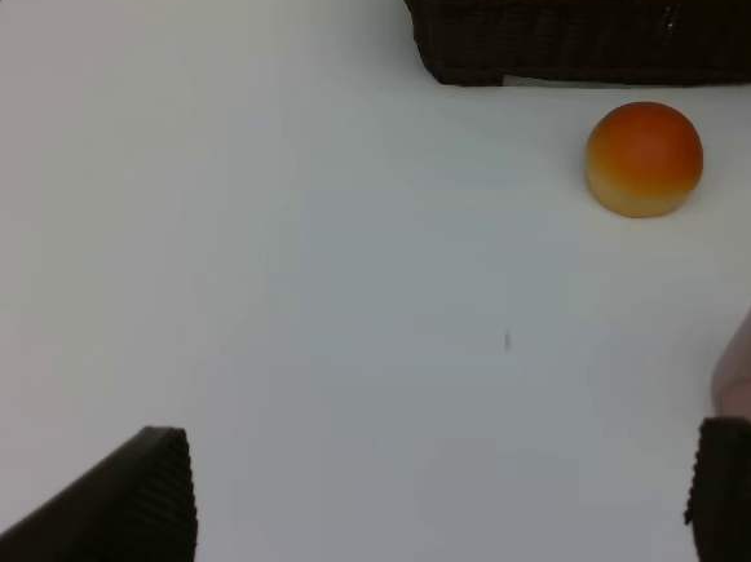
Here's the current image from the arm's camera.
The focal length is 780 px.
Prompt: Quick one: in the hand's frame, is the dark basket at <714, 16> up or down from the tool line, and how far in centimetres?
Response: up: 2.4cm

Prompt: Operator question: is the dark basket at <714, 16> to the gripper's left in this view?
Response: no

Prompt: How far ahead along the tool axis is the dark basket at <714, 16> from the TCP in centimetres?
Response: ~37.5cm

